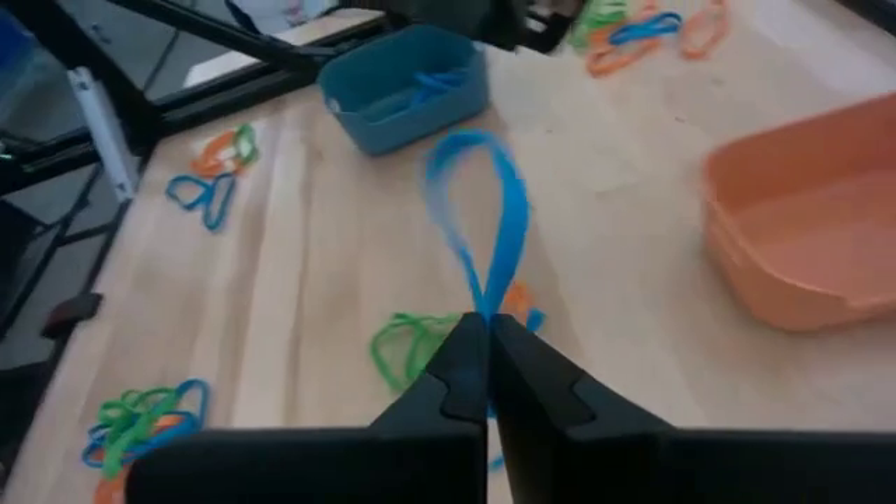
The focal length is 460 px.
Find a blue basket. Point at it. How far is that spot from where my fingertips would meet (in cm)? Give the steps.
Where the fingertips would meet: pixel (493, 330), depth ≈ 10.9 cm
Blue basket: pixel (406, 86), depth ≈ 47.5 cm
Forward = object depth − fingertip depth = 47.5 − 10.9 = 36.6 cm
Right of the fingertips ≈ -5.5 cm
Down from the fingertips ≈ -19.4 cm
Total distance = √(forward² + right² + down²) = √(36.6² + (-5.5)² + (-19.4)²) = 41.8 cm
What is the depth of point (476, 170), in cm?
38.3
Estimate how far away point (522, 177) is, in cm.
36.4
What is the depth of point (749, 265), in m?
0.218
